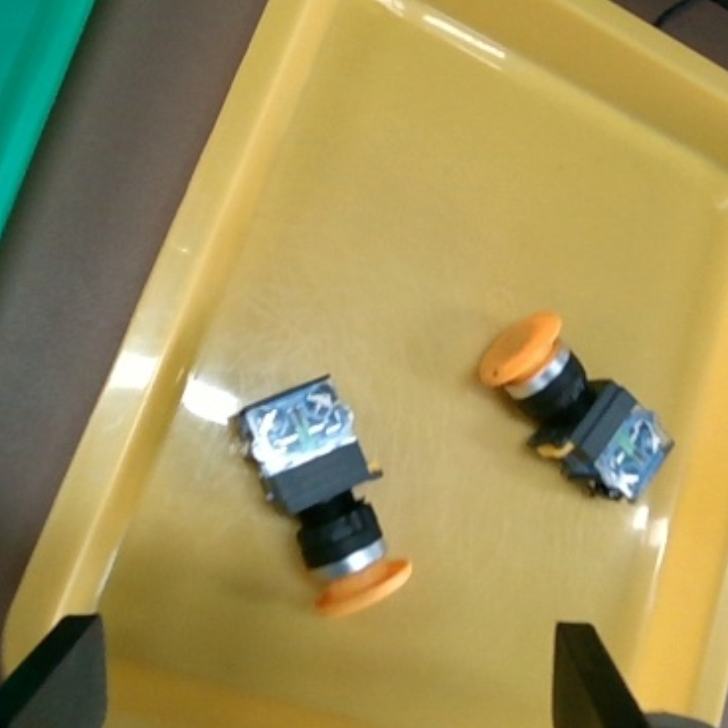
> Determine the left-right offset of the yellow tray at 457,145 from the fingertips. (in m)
Close to 0.043 metres right.
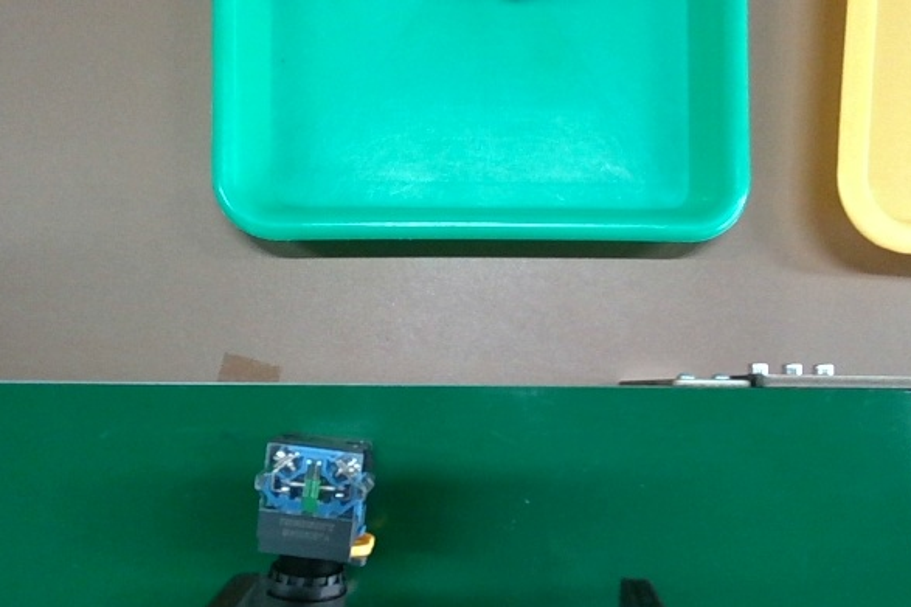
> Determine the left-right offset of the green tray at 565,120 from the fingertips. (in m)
Close to 0.052 metres right.
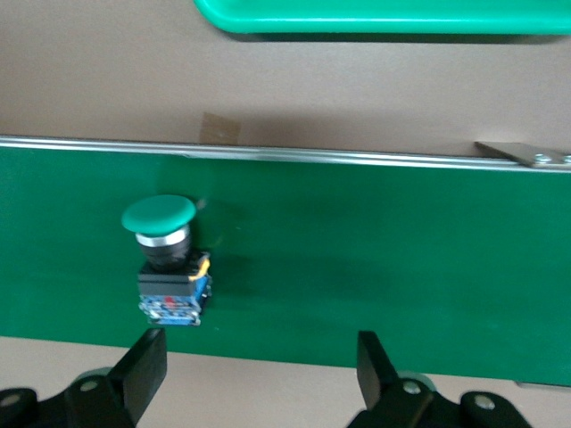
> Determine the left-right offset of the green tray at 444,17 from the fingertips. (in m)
Close to 0.103 metres right.
